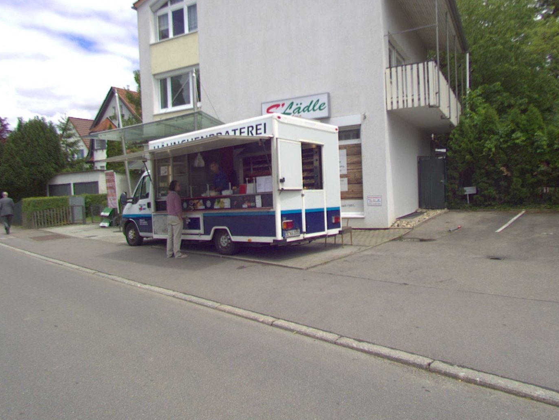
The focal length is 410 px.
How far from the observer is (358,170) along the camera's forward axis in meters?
12.6

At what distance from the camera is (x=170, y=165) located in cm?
1067

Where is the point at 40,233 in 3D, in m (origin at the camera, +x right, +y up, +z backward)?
(-9.74, -0.94, -16.87)

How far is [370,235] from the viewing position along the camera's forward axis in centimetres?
1162

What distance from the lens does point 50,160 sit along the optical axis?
25.8 meters

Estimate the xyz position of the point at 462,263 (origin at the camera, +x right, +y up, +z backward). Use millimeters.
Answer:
(3252, -920, -7189)

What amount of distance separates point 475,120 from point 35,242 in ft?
57.6

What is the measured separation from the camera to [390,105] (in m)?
12.0

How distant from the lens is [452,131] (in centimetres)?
1797

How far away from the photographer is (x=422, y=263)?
743cm

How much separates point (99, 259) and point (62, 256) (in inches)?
59.1

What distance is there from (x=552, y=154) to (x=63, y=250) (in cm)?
1547

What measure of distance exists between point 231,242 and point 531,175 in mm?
10781

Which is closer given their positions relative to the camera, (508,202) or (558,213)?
(558,213)

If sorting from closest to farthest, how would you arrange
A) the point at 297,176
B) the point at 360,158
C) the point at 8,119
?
1. the point at 297,176
2. the point at 360,158
3. the point at 8,119

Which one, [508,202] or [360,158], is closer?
[360,158]

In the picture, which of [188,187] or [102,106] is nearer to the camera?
[188,187]

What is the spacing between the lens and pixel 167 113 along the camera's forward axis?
16011mm

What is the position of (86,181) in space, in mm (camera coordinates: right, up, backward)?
(-11731, 1672, -24949)

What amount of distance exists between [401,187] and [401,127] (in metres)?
2.00

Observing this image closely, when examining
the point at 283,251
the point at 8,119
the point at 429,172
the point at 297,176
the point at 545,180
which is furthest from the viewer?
the point at 8,119

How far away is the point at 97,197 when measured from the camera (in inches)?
914

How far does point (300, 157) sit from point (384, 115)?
500cm
